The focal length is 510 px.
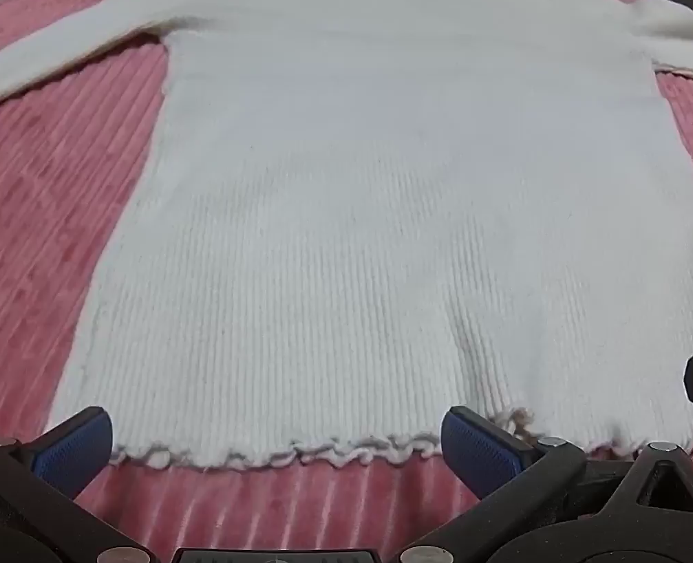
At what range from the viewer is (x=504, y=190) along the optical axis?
0.26 m

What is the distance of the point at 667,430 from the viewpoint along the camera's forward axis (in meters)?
0.19

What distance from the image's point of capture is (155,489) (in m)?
0.16

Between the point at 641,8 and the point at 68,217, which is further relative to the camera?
the point at 641,8

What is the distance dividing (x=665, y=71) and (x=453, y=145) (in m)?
0.28

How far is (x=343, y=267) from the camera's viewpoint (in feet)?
0.74

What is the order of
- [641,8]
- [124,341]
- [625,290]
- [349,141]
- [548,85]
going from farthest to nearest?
[641,8]
[548,85]
[349,141]
[625,290]
[124,341]

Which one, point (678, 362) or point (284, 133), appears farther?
point (284, 133)

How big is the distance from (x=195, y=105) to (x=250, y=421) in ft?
0.64

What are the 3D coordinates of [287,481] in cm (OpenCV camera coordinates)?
(-1.9, 7.0, 17.1)

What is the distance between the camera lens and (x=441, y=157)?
0.27m

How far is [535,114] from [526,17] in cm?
15.1

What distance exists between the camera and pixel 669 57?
376 millimetres

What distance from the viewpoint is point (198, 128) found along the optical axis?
27.2 centimetres

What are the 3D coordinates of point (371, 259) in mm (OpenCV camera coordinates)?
(11, -10, 228)

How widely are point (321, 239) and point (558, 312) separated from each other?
0.370 feet

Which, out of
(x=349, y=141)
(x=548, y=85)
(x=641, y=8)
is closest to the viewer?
(x=349, y=141)

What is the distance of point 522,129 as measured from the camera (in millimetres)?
290

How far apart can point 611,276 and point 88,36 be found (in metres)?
0.38

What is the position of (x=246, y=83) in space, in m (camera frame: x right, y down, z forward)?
(-0.059, -0.123, 0.299)

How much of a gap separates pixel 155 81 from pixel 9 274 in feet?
0.54

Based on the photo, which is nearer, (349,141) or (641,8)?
(349,141)

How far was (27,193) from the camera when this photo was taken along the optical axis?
0.804 ft
